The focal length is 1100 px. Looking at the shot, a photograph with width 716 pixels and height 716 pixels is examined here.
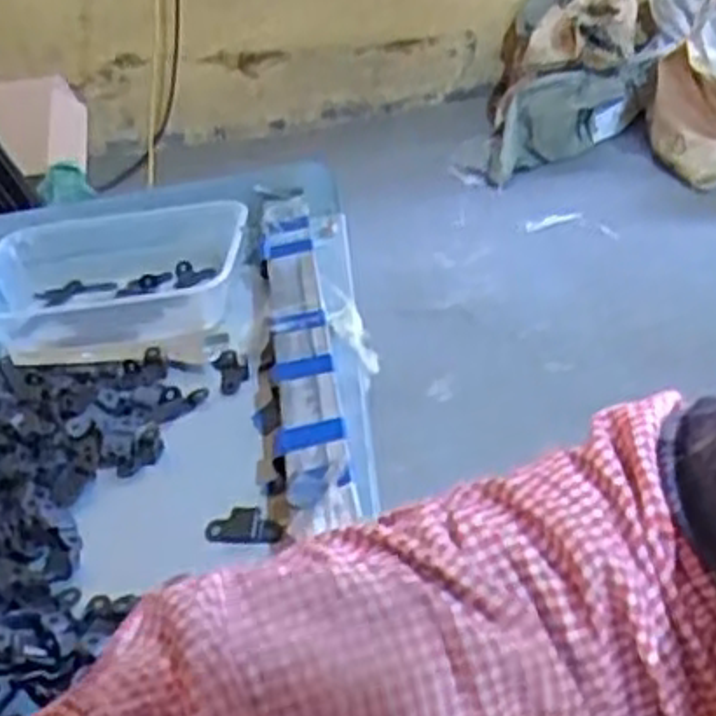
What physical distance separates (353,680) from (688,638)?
111 millimetres

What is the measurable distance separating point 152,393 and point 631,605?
322mm

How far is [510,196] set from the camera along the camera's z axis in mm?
2470

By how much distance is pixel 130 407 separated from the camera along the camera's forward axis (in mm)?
574

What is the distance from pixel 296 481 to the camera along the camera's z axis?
0.479 metres

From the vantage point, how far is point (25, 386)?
2.003 feet

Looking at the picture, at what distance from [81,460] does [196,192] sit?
0.761 feet

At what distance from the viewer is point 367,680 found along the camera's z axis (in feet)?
1.024

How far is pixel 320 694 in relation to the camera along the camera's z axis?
0.307 m

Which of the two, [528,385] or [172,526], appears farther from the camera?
[528,385]

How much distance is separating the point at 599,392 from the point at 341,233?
1.472 metres

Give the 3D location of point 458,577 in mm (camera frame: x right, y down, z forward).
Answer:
(30, 66, 334)

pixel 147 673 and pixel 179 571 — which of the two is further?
pixel 179 571

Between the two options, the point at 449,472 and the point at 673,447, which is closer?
the point at 673,447

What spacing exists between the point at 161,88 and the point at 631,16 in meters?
1.201

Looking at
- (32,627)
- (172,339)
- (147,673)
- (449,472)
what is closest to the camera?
(147,673)

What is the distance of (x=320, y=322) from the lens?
1.937 feet

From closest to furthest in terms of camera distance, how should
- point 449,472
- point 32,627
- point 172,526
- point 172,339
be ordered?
point 32,627 → point 172,526 → point 172,339 → point 449,472

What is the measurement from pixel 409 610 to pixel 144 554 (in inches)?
7.73

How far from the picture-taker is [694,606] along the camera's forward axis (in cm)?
34.8

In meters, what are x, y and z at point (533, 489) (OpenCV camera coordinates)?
(0.058, 0.044, 0.367)

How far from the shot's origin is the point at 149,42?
8.597ft

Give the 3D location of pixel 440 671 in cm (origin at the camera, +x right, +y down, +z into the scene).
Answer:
(2.4, 9.0, 31.9)
